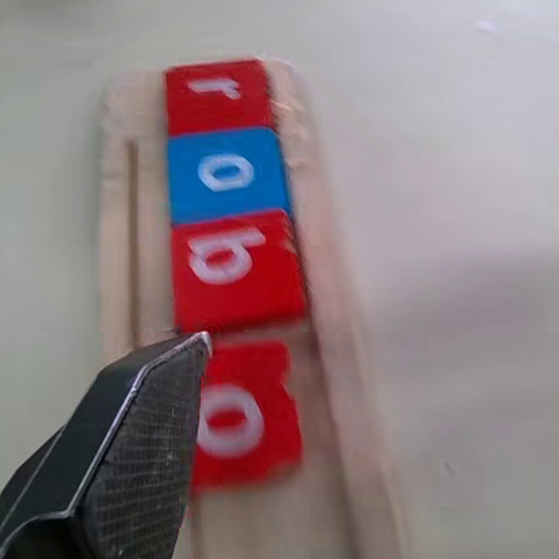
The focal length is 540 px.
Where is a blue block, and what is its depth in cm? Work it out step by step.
Pixel: (224, 174)
Edges: (170, 180), (284, 169)
Span in pixels = √((284 - 170)² + (180 - 169)²) = 115 px
Real span ≈ 3.0 cm
Distance = focal length · real span / span in pixels = 540 · 3.0 / 115 = 14.1 cm
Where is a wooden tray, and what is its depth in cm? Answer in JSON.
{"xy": [296, 555], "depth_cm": 10.8}
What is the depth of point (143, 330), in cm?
12.6
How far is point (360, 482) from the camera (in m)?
0.114
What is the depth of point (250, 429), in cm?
11.2
